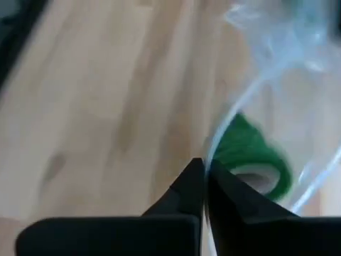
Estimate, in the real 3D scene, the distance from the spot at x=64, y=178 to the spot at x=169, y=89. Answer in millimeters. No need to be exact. 133 millimeters
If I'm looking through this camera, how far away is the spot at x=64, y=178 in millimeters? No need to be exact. 193 millimeters
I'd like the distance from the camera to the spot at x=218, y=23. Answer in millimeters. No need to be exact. 300 millimeters
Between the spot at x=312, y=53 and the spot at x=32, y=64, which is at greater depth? the spot at x=312, y=53
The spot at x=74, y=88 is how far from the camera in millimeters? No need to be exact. 217 millimeters
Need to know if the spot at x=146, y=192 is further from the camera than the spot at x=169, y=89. no
